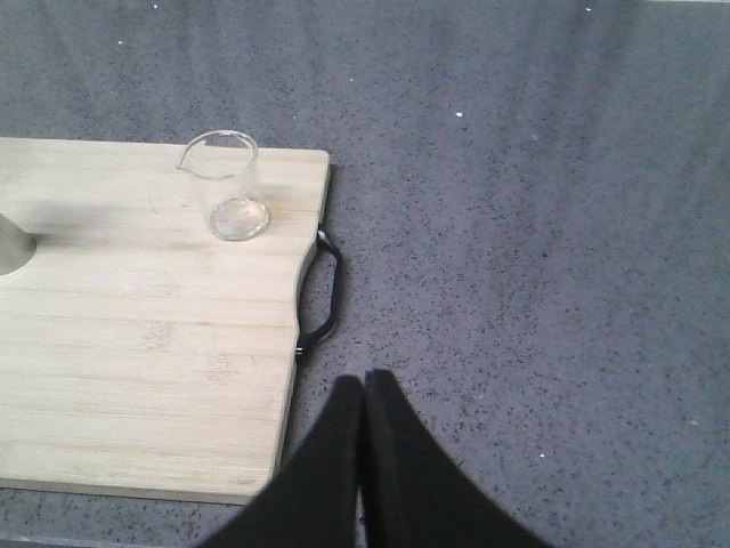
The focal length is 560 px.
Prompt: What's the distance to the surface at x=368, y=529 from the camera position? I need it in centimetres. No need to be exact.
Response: 10 centimetres

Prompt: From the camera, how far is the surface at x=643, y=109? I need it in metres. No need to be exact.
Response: 0.52 metres

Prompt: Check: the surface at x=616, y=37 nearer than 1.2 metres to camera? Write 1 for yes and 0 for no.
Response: 1

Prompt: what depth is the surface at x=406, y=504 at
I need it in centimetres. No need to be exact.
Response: 7 centimetres

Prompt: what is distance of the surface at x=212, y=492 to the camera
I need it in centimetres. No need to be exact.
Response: 28 centimetres

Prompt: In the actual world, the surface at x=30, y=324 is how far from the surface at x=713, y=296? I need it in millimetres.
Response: 441 millimetres

